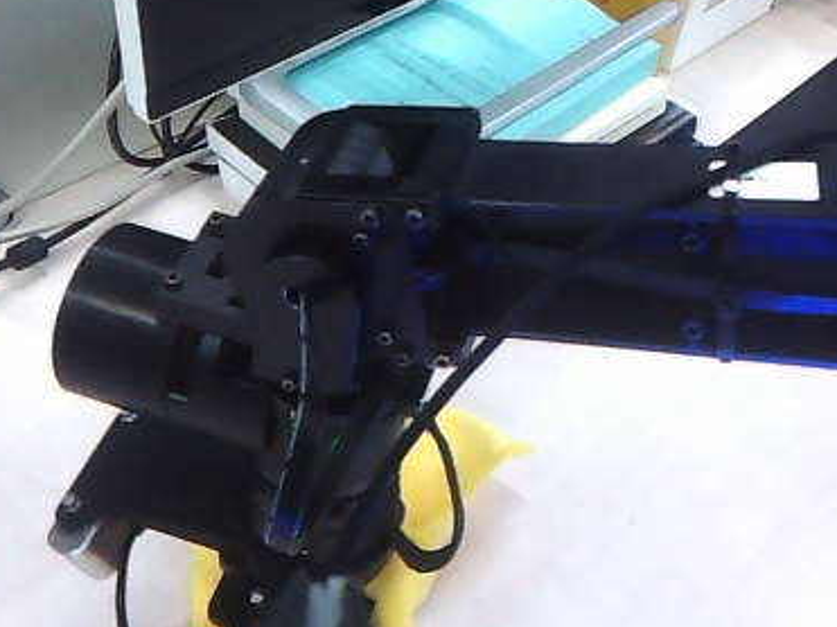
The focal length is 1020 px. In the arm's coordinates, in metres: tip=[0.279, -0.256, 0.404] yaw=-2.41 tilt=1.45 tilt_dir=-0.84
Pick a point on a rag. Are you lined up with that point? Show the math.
Rag: at (432, 467)
Going straight down, the gripper lands: below the image
Gap right in the image ~ 0.023 m
Gap up in the image ~ 0.278 m
Image right, in the arm's axes = (cos(yaw), sin(yaw)) = (cos(-2.41), sin(-2.41)) = (-0.744, -0.668)
Image up, in the arm's axes = (-sin(yaw), cos(yaw)) = (0.668, -0.744)
Move = gap right * image right + gap up * image up = 0.023 * (-0.744, -0.668) + 0.278 * (0.668, -0.744) = (0.169, -0.222) m
Goal = tip + move = (0.279, -0.256) + (0.169, -0.222) = (0.448, -0.478) m
Distance to move = sqrt(0.169**2 + (-0.222)**2) = 0.279 m
Lined up (within 0.02 m)? 0.279 >= 0.02, so no
